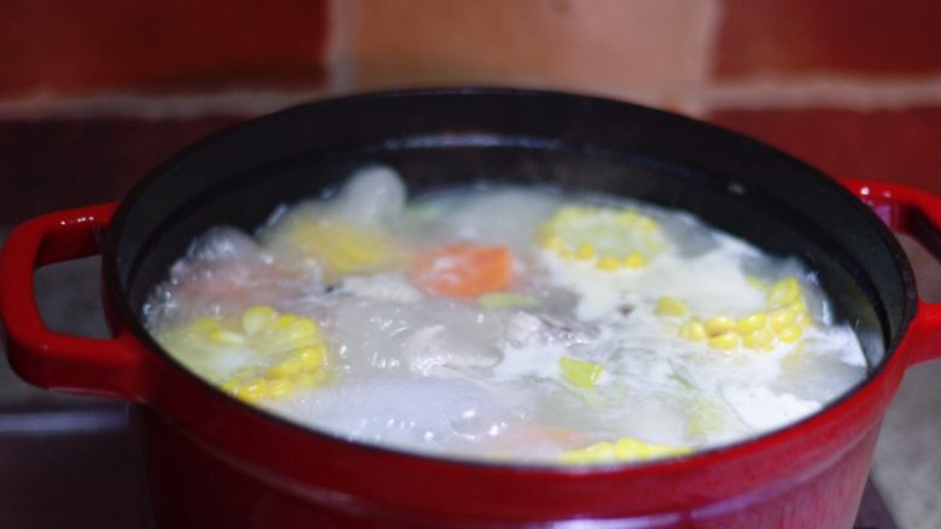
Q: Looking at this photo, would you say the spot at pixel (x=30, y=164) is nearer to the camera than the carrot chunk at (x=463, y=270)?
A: No.
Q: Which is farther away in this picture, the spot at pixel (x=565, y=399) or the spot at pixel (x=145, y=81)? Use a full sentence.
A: Measured from the camera, the farther of the spot at pixel (x=565, y=399) and the spot at pixel (x=145, y=81) is the spot at pixel (x=145, y=81).
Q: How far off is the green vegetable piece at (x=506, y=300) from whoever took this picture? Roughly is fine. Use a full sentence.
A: The green vegetable piece at (x=506, y=300) lies at roughly 57 centimetres from the camera.
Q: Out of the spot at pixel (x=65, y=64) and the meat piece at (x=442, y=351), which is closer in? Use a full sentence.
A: In this photo, of the spot at pixel (x=65, y=64) and the meat piece at (x=442, y=351), the one closer to the camera is the meat piece at (x=442, y=351).
